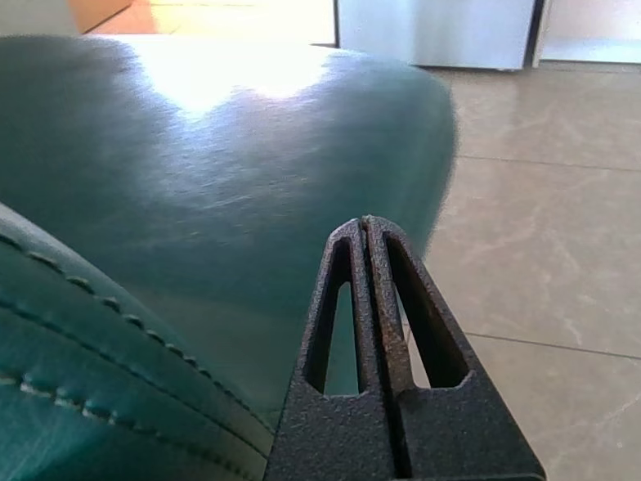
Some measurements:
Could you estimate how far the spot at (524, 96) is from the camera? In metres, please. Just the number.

1.594

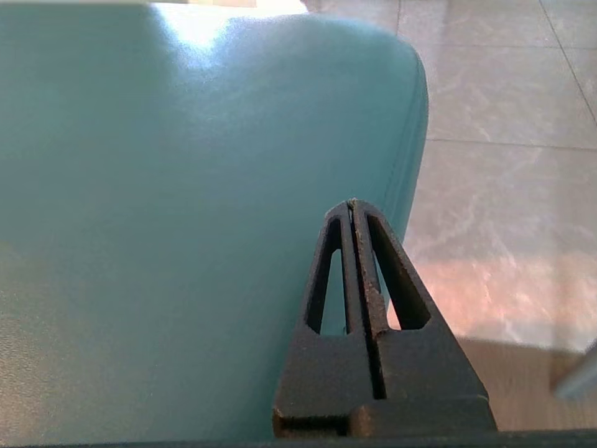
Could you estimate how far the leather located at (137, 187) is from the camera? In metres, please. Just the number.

0.201

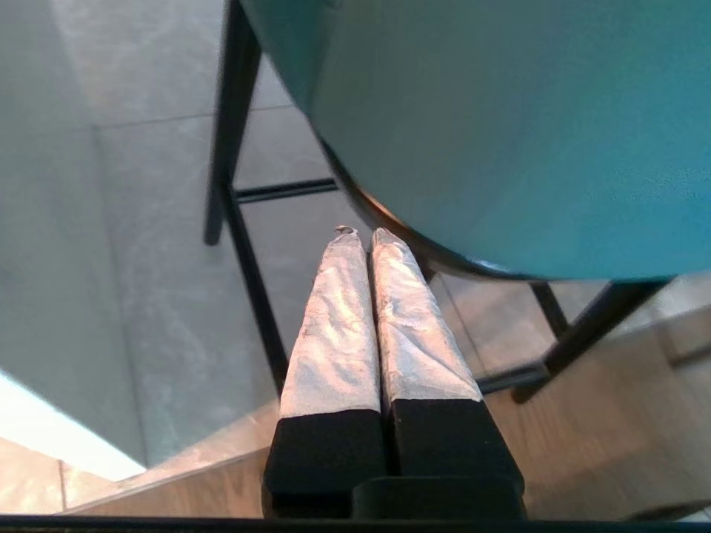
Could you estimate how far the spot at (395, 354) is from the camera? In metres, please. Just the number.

0.092

